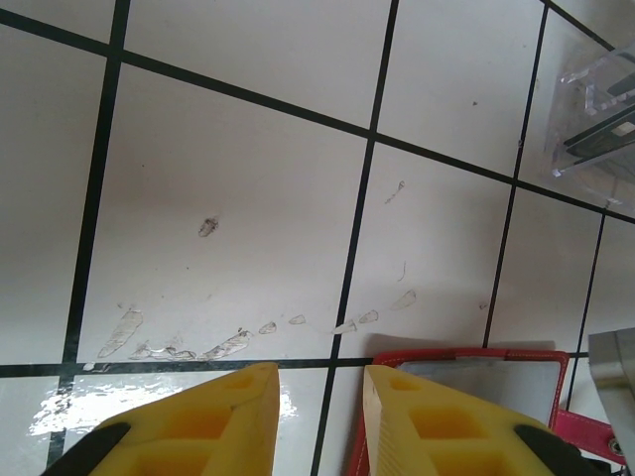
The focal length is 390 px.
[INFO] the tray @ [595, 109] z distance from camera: 210 millimeters.
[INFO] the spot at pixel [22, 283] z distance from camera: 115 millimeters.
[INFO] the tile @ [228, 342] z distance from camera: 147 millimeters.
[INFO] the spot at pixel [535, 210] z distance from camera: 228 millimeters.
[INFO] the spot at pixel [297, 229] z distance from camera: 156 millimeters.
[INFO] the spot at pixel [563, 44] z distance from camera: 224 millimeters.
